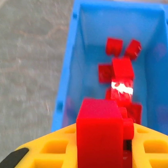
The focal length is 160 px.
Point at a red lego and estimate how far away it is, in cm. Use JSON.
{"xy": [98, 125], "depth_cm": 6.0}
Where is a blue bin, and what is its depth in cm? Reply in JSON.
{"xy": [66, 81], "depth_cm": 19.6}
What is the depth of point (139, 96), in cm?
30.1
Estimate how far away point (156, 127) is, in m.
0.240
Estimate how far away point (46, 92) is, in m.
0.304
